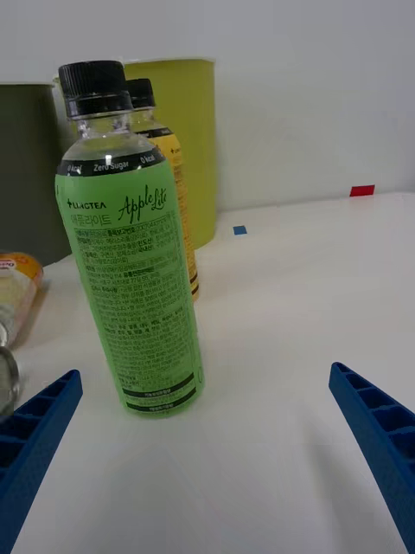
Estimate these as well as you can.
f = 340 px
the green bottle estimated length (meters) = 0.197
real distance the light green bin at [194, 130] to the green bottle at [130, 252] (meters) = 0.294
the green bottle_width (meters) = 0.059
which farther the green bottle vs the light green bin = light green bin
